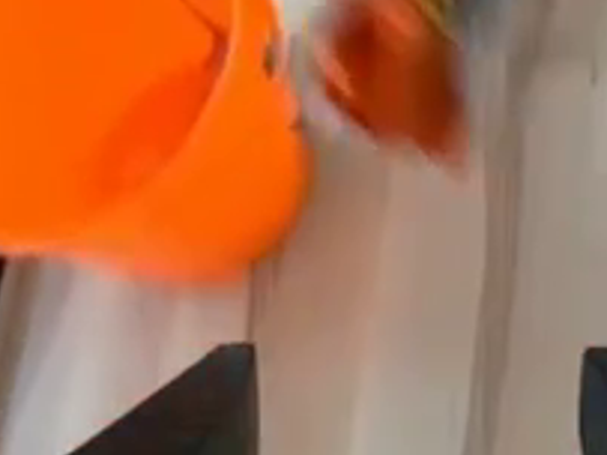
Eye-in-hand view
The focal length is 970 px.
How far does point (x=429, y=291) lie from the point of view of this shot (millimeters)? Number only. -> 384
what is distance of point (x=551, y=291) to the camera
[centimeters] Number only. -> 36.6
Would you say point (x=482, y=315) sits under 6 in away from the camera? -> nope
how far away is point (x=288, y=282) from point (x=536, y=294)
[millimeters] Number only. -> 103
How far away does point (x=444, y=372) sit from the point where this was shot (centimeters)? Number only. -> 37.1
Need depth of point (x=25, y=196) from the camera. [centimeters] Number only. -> 39.9
